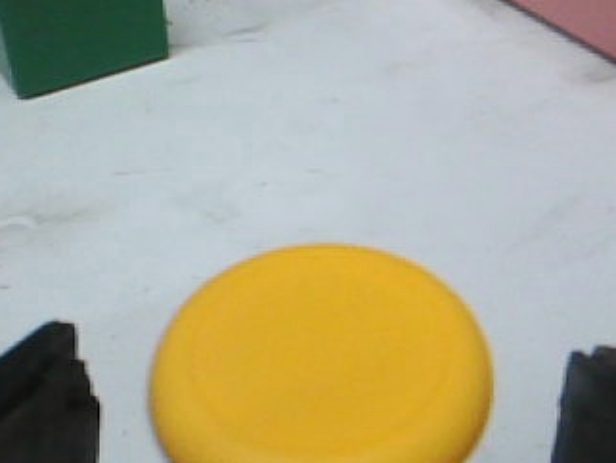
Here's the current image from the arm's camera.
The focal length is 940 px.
distance camera the surface at (467,245)
Measure in centimetres. A rough figure will do. Number only.
Answer:
23
What's the camera's distance to the surface at (527,161) in centimetres? A rough figure will do. Number only.
Answer:
26
How far away does the surface at (286,77) sit from the point where this was shot in centimetres? A rough figure will do. Number only.
Answer:
29
